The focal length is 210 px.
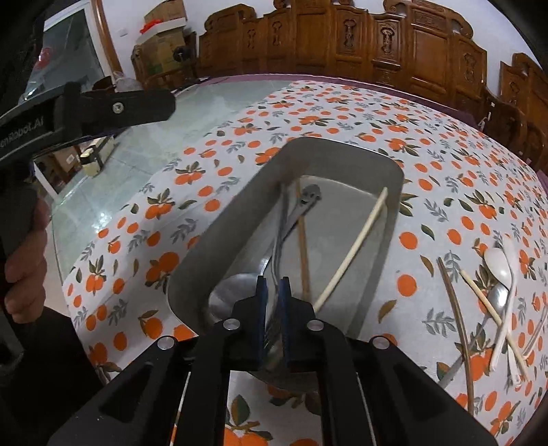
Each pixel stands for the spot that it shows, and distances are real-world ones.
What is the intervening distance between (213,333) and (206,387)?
0.083ft

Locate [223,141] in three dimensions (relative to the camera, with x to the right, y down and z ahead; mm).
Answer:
(-86, -157, 338)

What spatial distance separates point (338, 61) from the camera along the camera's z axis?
87.1 centimetres

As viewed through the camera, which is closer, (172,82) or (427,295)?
(427,295)

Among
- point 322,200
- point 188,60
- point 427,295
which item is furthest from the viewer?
point 188,60

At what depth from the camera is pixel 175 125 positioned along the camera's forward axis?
465 mm

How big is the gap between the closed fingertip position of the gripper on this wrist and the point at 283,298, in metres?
0.031

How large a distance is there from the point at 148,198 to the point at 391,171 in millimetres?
317

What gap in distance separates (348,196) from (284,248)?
9.2 cm

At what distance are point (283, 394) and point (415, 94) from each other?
128.1 centimetres

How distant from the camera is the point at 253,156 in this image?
29.1 centimetres

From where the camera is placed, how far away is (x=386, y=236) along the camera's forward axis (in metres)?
0.170

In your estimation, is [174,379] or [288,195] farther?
[288,195]

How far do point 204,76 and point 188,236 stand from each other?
188.0 centimetres

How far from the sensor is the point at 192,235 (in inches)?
8.61

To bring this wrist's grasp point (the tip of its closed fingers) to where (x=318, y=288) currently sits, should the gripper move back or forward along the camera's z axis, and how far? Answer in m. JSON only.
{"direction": "forward", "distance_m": 0.035}

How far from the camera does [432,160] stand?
0.805 ft

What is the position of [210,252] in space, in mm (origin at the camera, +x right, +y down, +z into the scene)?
(-48, 16, 157)

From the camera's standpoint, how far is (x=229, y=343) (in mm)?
71

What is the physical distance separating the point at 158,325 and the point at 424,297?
241mm

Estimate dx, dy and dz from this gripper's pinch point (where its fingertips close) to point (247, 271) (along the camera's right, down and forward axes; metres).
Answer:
(-0.023, -0.002, 0.053)

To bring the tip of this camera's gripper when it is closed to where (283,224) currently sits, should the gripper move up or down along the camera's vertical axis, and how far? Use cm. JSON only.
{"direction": "up", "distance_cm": 4.4}

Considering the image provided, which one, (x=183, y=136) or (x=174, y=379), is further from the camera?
(x=183, y=136)

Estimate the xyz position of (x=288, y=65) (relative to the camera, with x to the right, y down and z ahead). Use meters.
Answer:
(0.103, -1.060, 1.042)

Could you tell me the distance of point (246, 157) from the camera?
0.963ft

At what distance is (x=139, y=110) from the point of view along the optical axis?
73mm

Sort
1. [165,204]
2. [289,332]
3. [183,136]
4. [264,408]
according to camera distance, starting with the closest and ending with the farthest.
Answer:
[289,332] < [264,408] < [165,204] < [183,136]
